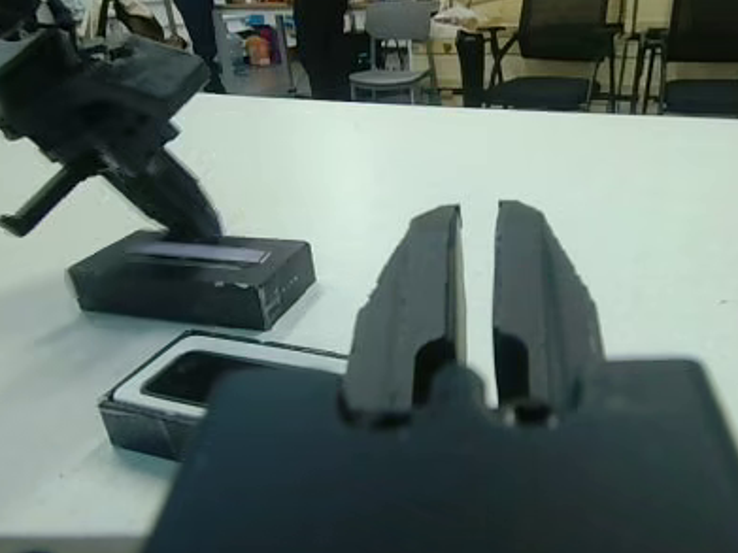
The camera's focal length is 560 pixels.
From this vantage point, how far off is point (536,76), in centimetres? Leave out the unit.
251.6
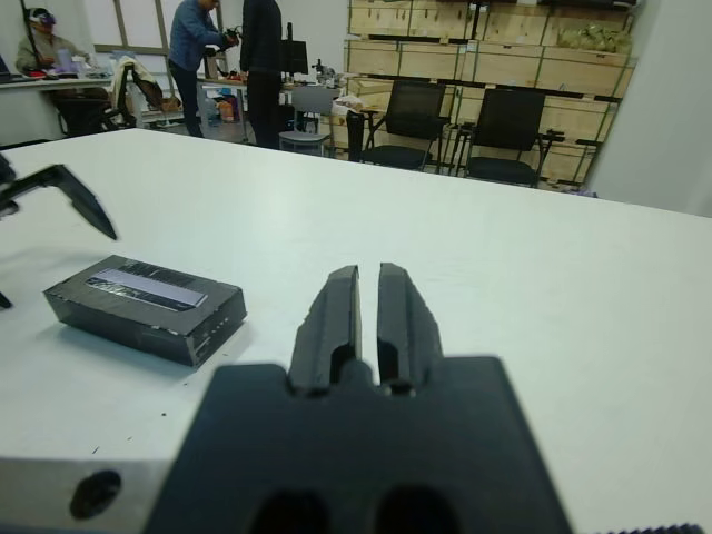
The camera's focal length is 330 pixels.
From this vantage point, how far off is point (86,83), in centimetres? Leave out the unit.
242.8
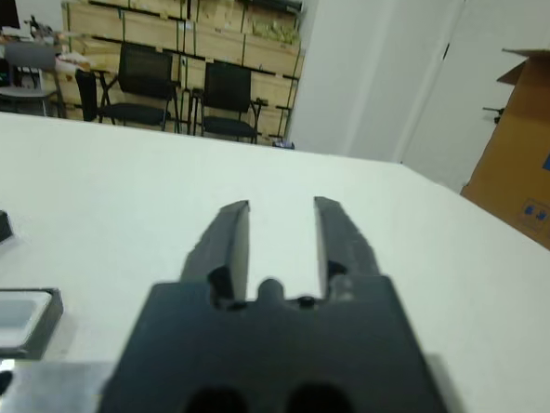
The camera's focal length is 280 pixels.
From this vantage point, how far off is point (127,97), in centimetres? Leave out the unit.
237.6
